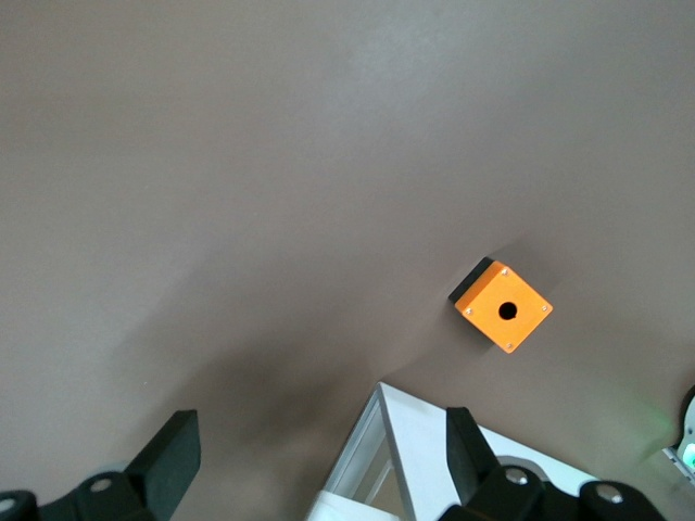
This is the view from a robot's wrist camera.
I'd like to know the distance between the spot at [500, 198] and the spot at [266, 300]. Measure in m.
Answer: 0.309 meters
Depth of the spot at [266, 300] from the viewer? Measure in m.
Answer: 0.520 meters
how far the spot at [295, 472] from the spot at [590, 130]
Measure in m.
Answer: 0.571 meters
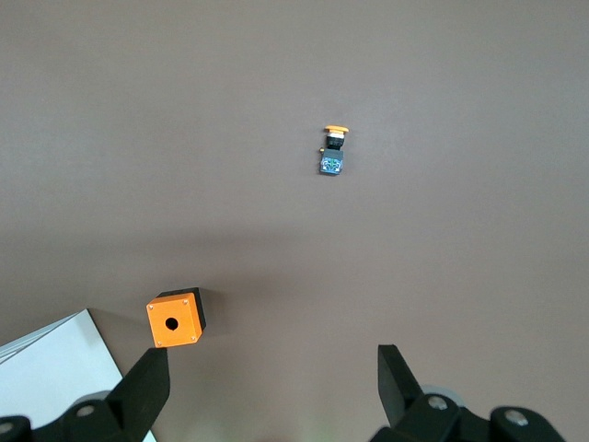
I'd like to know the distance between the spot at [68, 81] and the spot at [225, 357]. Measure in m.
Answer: 0.554 meters
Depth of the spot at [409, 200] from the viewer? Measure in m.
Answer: 0.617 meters
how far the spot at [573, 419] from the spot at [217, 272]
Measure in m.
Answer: 0.723 meters
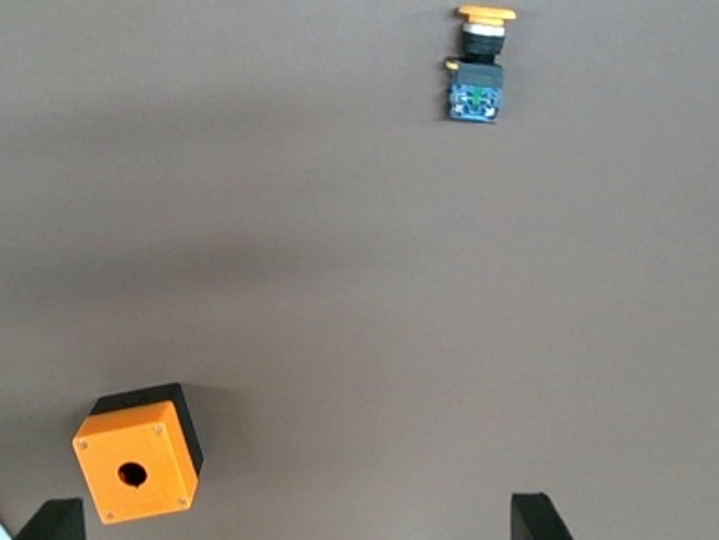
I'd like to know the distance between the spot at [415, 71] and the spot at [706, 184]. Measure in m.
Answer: 0.238 meters
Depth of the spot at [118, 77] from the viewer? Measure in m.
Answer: 0.509 meters
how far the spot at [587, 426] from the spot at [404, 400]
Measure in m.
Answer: 0.157 meters
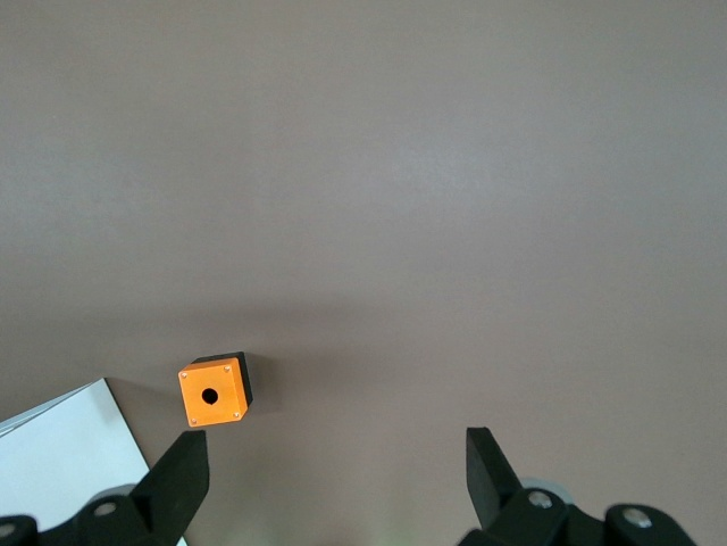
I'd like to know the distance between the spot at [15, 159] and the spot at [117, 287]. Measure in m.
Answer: 0.222 meters
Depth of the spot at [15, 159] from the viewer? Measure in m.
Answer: 0.606 meters
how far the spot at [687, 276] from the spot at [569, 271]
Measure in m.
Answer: 0.168 meters
